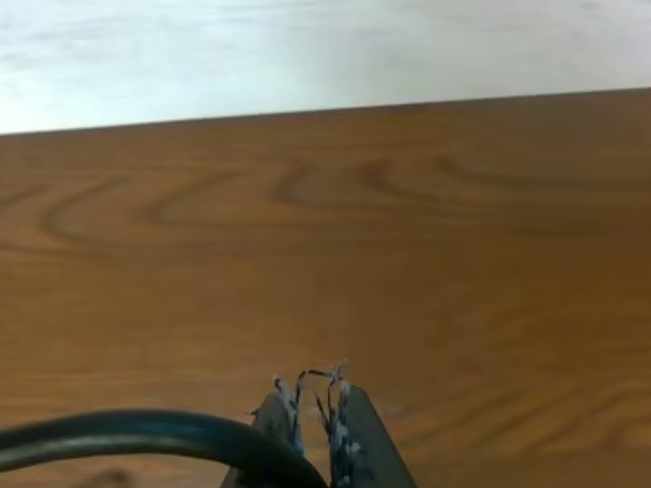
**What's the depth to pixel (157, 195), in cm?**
Approx. 57.5 cm.

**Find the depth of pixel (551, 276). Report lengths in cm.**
Approx. 53.8 cm.

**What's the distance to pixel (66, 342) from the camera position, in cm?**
Approx. 52.5 cm.

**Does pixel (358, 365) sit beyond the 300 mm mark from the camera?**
Yes.

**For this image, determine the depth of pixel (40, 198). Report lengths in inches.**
Approx. 22.7 in.

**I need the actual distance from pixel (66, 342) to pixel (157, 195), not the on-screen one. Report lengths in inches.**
Approx. 6.6 in.

